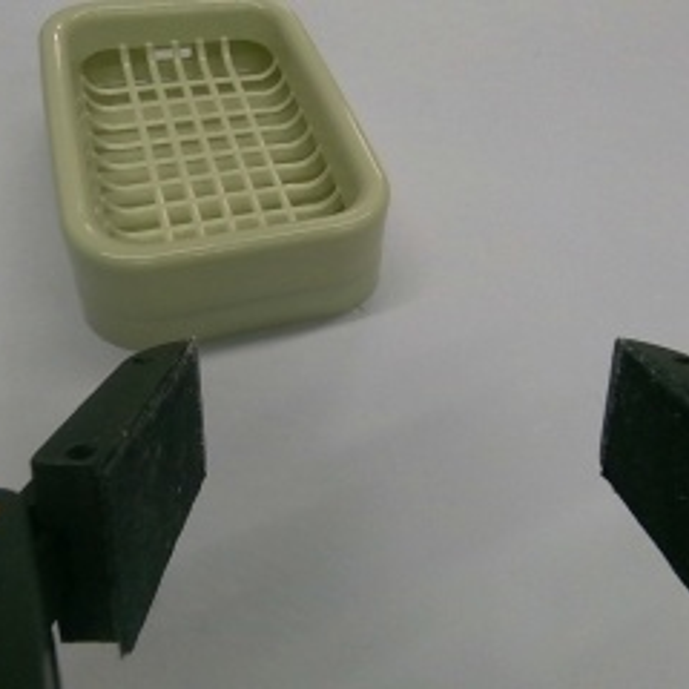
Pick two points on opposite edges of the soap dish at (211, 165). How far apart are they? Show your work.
Actual size: about 8.3 cm
Edge pixels: (55, 184), (362, 137)
Size in pixels = sqrt((362 - 55)^2 + (184 - 137)^2) = 311 px
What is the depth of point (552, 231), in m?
0.211
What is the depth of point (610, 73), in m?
0.276
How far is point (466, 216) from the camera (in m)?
0.210
